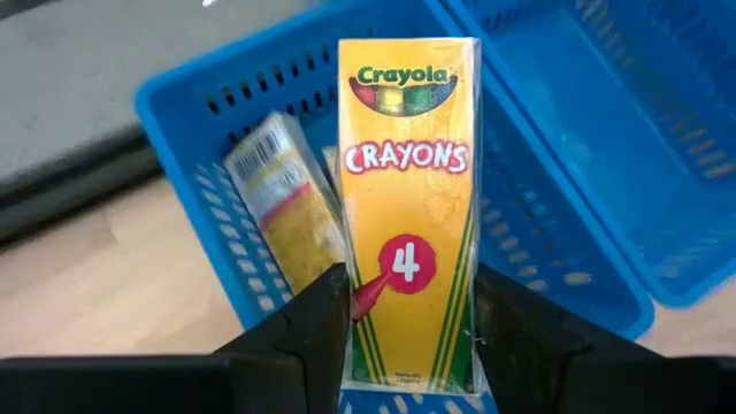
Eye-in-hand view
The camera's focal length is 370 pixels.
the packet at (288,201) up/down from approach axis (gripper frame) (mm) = up 7
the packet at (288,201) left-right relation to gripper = left
